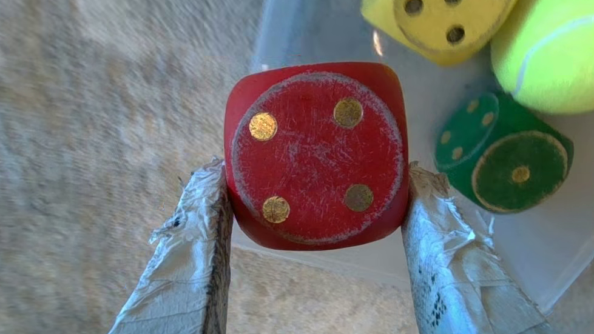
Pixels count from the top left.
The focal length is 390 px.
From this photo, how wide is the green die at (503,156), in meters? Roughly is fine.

Somewhere near 0.06 meters.

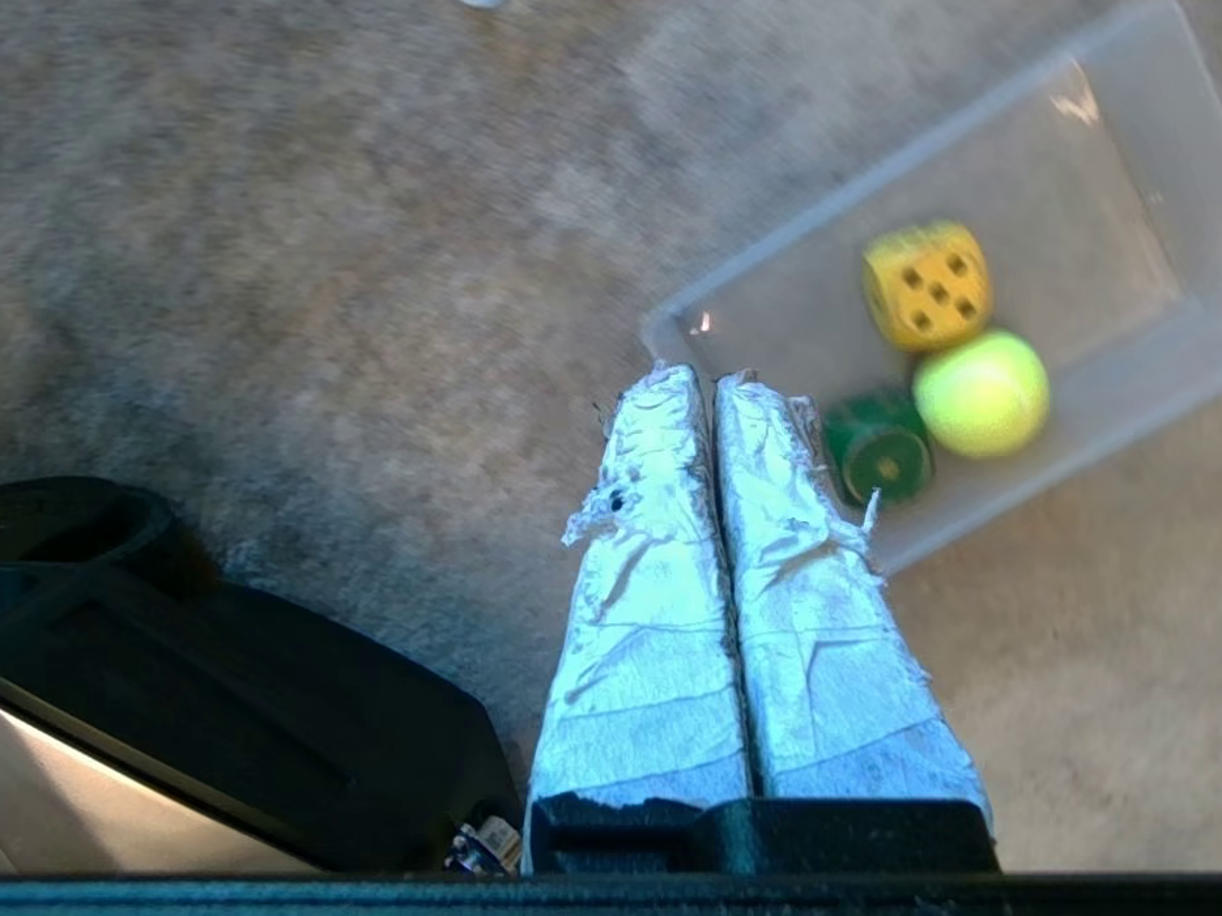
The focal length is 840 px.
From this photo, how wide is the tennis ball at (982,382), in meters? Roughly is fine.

Somewhere near 0.06 meters.

